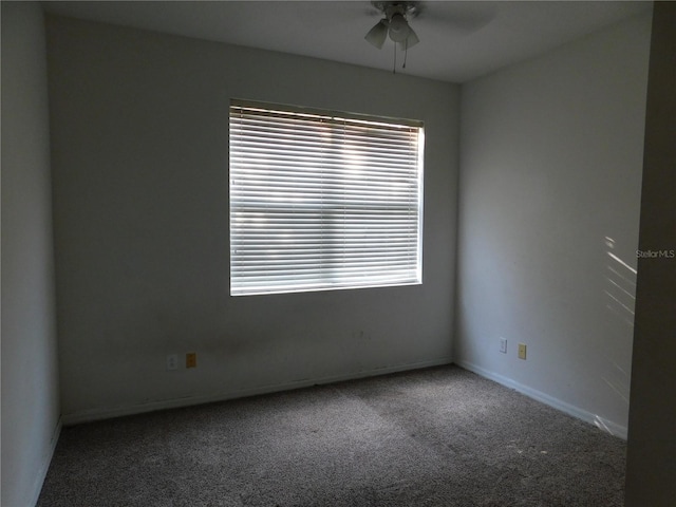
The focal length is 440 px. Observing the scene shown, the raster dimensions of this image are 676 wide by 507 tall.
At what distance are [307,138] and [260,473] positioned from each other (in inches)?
92.8

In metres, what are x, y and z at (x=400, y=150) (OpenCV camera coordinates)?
(0.55, -0.90, 3.84)

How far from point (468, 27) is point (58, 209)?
9.24ft

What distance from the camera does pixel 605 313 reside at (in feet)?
9.35

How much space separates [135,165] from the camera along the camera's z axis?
2.90 m

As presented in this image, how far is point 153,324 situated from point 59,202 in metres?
0.97

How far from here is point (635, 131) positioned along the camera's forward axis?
8.70 feet

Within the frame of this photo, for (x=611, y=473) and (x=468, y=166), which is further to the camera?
(x=468, y=166)

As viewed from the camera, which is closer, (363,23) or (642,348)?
(642,348)

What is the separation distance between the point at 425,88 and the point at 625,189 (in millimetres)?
1853

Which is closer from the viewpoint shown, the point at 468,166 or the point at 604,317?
the point at 604,317

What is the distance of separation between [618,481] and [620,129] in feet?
6.62

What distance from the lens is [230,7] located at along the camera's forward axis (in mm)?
2566

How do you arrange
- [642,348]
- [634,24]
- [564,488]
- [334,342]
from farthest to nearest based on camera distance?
[334,342] → [634,24] → [564,488] → [642,348]

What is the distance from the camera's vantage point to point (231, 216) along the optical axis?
3.22 m

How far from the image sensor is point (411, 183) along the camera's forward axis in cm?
391

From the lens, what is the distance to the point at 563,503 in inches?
81.5

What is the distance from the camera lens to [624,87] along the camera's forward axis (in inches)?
106

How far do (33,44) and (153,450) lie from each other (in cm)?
228

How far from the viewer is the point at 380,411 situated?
10.1 ft

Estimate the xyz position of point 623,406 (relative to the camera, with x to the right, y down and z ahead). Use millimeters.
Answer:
(1774, 948, 2736)

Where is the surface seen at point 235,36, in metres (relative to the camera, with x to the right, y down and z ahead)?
(-0.70, -1.47, 2.98)

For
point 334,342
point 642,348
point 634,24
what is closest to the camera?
point 642,348
